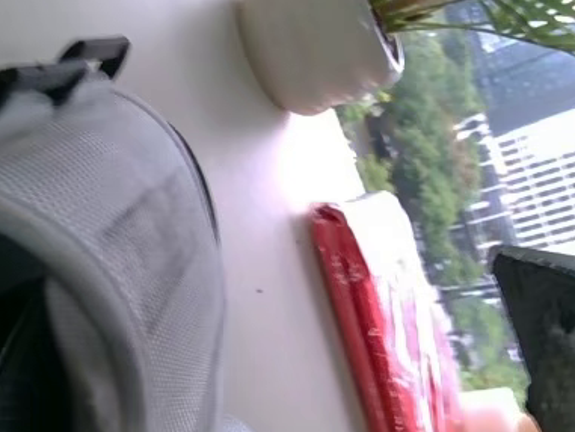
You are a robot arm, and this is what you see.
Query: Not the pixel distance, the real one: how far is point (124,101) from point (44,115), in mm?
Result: 33mm
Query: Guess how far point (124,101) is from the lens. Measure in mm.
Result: 132mm
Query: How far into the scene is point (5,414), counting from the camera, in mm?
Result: 65mm
